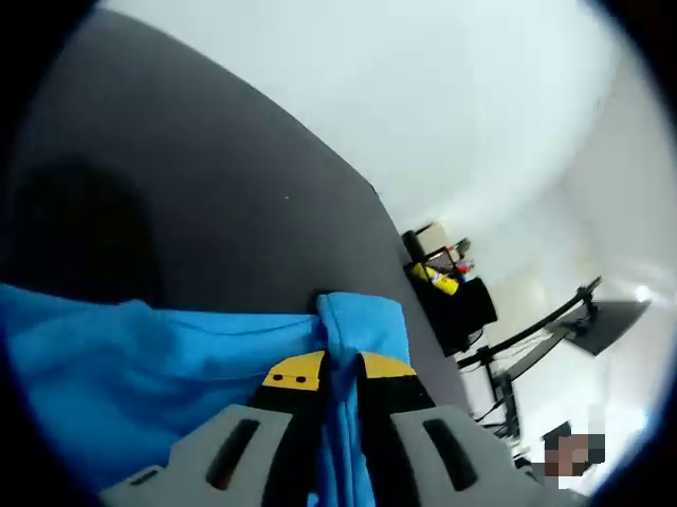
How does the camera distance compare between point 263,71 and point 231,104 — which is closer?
point 231,104

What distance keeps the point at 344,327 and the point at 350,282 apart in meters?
0.084

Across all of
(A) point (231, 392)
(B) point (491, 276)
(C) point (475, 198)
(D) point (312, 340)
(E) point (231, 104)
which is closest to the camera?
(A) point (231, 392)

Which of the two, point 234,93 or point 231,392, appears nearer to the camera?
point 231,392

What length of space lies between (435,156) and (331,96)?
395mm

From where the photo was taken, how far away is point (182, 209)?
0.287 ft

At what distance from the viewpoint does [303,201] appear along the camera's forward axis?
208 millimetres

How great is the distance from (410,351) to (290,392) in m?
0.211

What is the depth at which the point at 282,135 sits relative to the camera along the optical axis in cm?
25.0

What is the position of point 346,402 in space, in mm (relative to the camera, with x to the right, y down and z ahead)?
(1, 76, 98)

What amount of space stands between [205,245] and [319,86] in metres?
0.350

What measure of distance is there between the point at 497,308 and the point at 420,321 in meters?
1.979

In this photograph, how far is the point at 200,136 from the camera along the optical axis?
116 millimetres

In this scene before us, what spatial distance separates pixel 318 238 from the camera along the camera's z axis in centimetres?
19.7

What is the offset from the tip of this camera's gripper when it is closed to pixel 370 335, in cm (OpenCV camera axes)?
(1.9, 0.0, 0.9)

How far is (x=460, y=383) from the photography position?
0.416m

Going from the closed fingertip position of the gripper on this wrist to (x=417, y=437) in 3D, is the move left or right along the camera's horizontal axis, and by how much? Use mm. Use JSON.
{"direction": "right", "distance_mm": 24}

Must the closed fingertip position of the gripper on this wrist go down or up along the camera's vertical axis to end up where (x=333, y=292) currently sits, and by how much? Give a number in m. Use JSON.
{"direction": "up", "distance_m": 0.022}

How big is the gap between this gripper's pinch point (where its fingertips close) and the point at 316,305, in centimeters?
2.9

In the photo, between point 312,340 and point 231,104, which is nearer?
point 312,340

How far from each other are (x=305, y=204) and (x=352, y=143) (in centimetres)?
32.5

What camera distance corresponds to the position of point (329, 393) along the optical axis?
0.322ft

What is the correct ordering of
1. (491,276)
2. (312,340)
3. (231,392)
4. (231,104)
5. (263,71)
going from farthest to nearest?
(491,276), (263,71), (231,104), (312,340), (231,392)

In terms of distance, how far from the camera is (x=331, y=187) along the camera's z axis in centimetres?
30.5

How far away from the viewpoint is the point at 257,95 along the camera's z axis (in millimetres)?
249

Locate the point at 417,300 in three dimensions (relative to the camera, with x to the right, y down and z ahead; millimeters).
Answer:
(144, 89, 417)

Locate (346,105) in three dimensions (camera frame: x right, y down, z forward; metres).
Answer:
(0.005, -0.283, 0.354)
